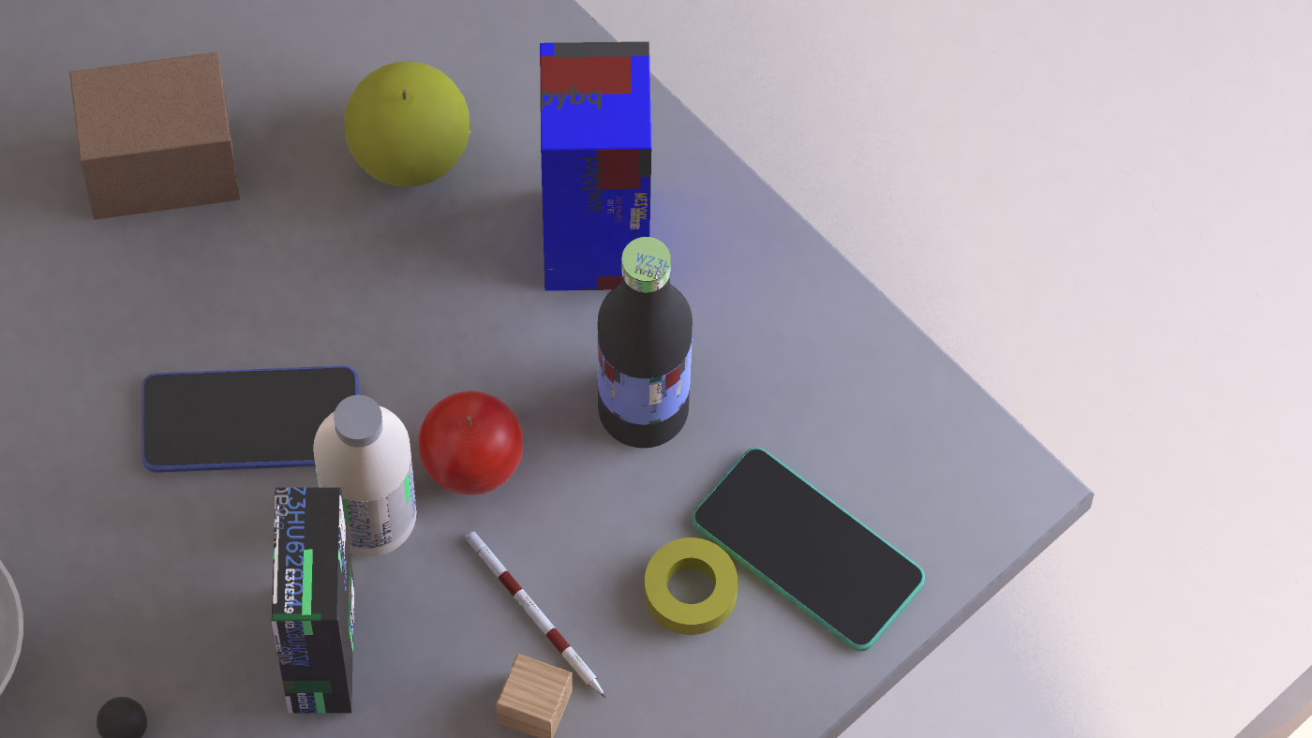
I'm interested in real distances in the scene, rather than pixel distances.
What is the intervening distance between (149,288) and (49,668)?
0.273 meters

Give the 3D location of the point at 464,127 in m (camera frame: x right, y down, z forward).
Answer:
(-0.127, -0.160, 3.149)

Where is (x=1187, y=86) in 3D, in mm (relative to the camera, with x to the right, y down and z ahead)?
(460, -244, 4103)

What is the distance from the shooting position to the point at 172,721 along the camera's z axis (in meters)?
3.035

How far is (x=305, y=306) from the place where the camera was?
3152 millimetres

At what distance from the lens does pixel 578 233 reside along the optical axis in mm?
3076

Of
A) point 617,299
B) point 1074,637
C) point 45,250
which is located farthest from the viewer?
point 1074,637

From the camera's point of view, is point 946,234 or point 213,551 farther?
point 946,234

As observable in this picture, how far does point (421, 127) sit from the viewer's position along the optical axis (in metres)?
3.125

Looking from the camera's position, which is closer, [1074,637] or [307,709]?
[307,709]

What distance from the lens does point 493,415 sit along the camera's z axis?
3.058m

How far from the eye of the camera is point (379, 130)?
3.126 m

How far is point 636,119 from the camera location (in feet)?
9.749

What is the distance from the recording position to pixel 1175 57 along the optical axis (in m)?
4.114

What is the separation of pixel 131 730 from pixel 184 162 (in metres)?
0.382

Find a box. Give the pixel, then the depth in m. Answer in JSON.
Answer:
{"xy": [154, 135], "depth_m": 3.100}

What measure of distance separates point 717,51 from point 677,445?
1.049 meters

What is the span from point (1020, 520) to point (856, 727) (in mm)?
798
